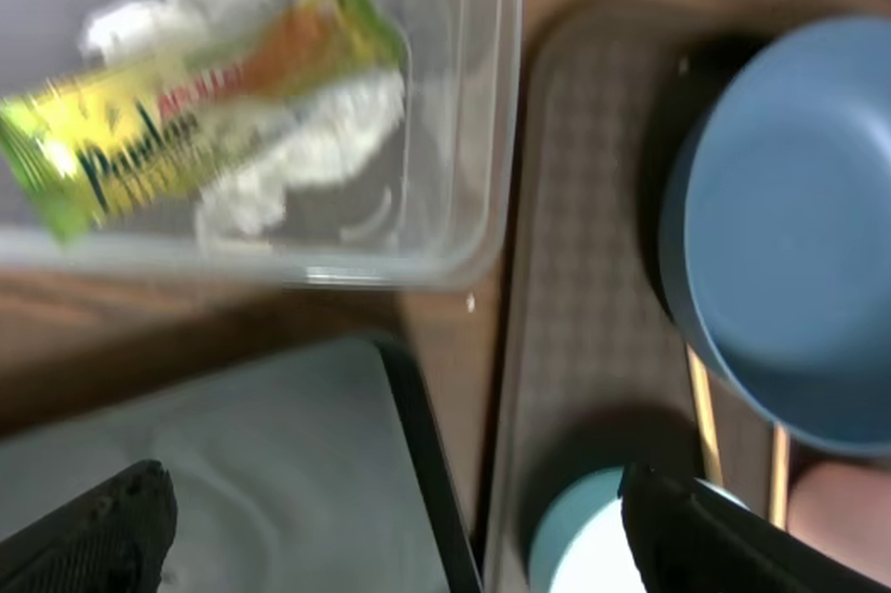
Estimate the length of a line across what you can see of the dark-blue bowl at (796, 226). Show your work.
Physical size ~ 18.3 cm
Edges: (797, 31), (797, 435)
Apparent size = 435 - 31 = 404 px
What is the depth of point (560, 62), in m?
0.28
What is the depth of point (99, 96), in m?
0.17
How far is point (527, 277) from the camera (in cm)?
27.9
